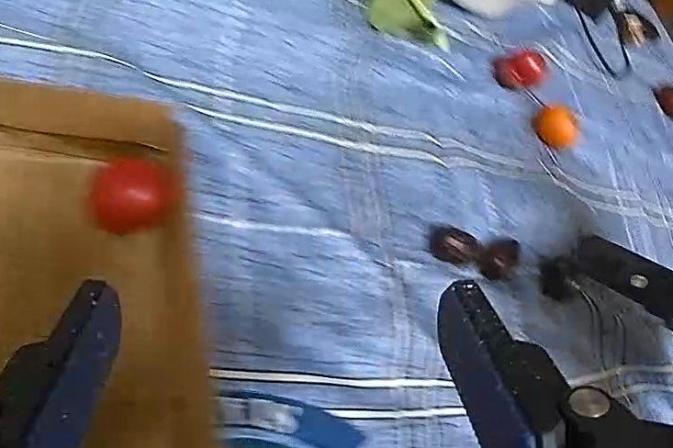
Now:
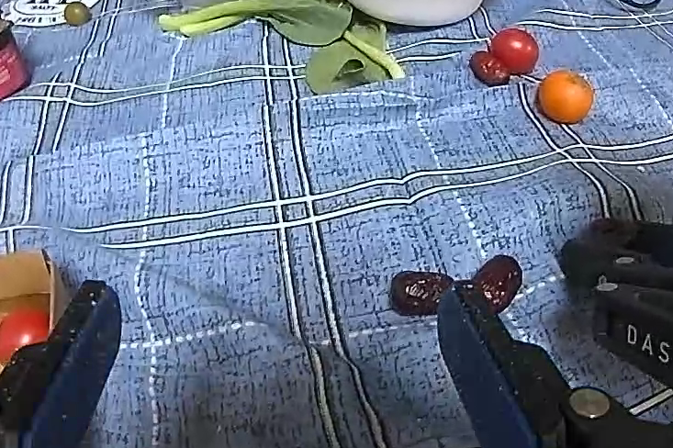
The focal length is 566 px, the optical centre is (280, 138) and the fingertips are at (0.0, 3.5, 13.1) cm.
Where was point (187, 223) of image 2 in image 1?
[264, 109]
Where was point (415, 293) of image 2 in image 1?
[453, 244]
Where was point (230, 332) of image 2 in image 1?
[319, 236]
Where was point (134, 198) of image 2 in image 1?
[213, 64]
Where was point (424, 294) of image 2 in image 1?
[460, 247]
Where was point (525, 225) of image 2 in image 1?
[524, 219]
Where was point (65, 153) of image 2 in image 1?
out of view
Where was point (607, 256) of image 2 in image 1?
[610, 273]
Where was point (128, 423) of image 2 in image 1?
[222, 300]
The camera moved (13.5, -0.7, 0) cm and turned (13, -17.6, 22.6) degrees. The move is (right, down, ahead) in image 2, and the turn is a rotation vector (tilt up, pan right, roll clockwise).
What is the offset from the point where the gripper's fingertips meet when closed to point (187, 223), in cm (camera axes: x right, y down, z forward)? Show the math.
In image 1: (264, 109)
Lens distortion: small
Corrected for the turn = (264, 109) rotated by (-13, 17.6, -22.6) degrees = (455, 211)
Disparity in x = 455 - 187 = 268 px
Pixels from centre = 455 - 280 = 175 px
Depth = (focal length × move right - pixels from centre × move ahead) / disparity = (566 × 13.5 - 175 × 0) / 268 = (7641 - 0) / 268 = 7641 / 268 = 28.5 cm
Right of the camera = (x - centre x) × depth / focal length = (187 - 280) × 28.5 / 566 = -4.7 cm
Down from the camera = (y - centre y) × depth / focal length = (223 - 138) × 28.5 / 566 = 4.3 cm
From the fingertips = (right, down, depth) - fingertips = (-4.7, 4.3, 28.5) - (0.0, 3.5, 13.1) = (-4.7, 0.8, 15.4) cm
Is that point where the fingertips would close? no
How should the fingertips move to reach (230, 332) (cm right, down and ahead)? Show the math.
In image 1: (319, 236)
Lens distortion: small
Corrected for the turn = (319, 236) rotated by (-13, 17.6, -22.6) degrees = (578, 324)
Disparity in x = 578 - 230 = 348 px
Pixels from centre = 578 - 280 = 298 px
Depth = (focal length × move right - pixels from centre × move ahead) / disparity = (566 × 13.5 - 298 × 0) / 348 = (7641 - 0) / 348 = 7641 / 348 = 22.0 cm
Right of the camera ≈ -2.0 cm
Down from the camera ≈ 7.9 cm
From the fingertips = (right, down, depth) - fingertips = (-2.0, 7.9, 22.0) - (0.0, 3.5, 13.1) = (-2.0, 4.4, 8.9) cm
Is that point where the fingertips would close? no
